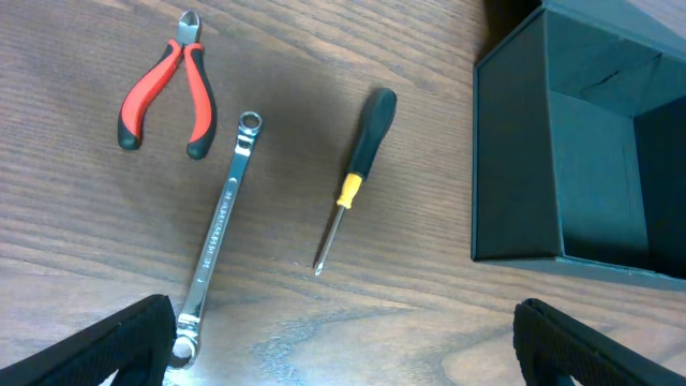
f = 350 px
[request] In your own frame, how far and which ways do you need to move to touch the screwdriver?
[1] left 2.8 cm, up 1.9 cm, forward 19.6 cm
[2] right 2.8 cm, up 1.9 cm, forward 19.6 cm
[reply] 2
